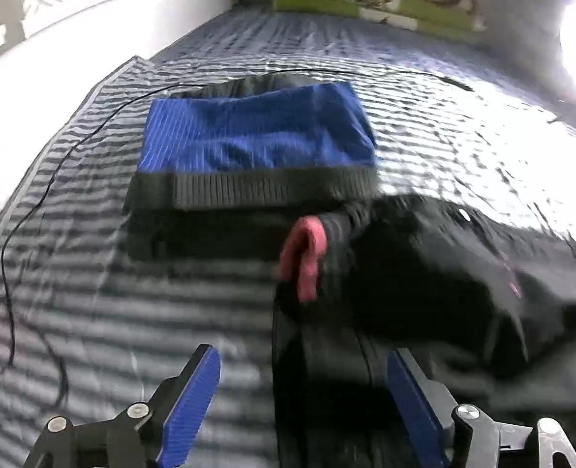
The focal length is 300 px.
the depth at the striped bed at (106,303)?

21.5cm

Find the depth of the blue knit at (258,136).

24.9cm

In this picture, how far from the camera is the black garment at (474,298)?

19.0cm

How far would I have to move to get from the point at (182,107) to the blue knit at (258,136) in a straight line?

9.8cm

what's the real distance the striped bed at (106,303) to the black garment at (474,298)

29.2cm

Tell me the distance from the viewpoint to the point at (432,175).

32.1cm

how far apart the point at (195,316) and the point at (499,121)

59.5cm

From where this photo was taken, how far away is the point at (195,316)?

21.2cm

